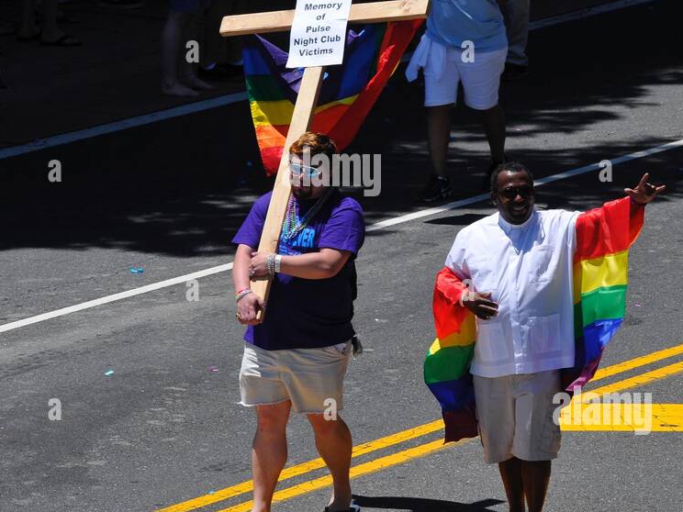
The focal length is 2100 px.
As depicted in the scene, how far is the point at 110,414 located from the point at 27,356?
45.5 inches

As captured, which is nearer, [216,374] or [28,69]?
[216,374]

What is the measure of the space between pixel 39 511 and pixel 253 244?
1582 mm

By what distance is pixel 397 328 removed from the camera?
12.2m

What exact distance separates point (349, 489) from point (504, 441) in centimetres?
89

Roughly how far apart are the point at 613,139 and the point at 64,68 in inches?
200

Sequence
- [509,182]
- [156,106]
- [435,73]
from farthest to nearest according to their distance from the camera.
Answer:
[156,106], [435,73], [509,182]

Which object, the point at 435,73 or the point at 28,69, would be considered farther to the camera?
the point at 28,69

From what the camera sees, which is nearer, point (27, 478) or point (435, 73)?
point (27, 478)

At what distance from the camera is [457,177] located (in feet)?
50.2

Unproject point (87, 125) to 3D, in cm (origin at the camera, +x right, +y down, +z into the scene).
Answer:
(-203, -104, 1675)

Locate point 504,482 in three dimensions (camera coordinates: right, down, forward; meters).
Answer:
(0.72, 1.00, 9.28)

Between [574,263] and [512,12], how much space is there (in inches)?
347

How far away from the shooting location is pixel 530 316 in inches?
354

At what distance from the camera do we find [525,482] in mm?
9142

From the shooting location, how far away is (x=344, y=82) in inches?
406

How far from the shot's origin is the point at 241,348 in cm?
1186

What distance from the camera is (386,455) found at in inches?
412

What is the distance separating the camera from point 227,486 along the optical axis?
10052 millimetres

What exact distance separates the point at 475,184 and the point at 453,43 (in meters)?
1.15

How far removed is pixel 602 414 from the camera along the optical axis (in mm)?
10821

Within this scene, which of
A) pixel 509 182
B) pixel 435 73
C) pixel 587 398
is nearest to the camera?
pixel 509 182

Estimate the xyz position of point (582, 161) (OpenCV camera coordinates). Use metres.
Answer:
(1.78, -0.70, 15.53)
